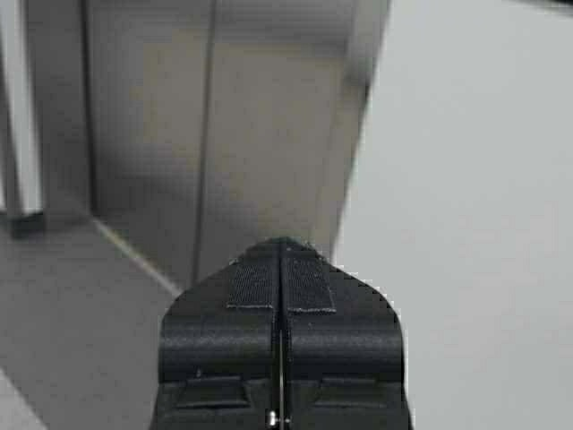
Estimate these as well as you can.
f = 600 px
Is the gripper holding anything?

No, nothing that can be seen.

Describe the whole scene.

A black gripper sticks up from the bottom of the view, with its two halves side by side. Behind it, out of focus, are tall grey metal panels that look like elevator doors, with a grey floor at the left. A plain white surface fills most of the right side.

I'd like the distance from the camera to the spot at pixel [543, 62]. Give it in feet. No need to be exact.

About 2 feet

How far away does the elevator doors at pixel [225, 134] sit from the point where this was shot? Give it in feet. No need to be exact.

About 4 feet

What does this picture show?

It shows a black robot gripper in front of blurry grey metal doors and a plain white surface.

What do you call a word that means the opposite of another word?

An antonym

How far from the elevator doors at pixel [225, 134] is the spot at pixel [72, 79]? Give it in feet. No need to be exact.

About 2 feet

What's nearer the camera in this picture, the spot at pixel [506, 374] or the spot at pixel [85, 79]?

The spot at pixel [506, 374]

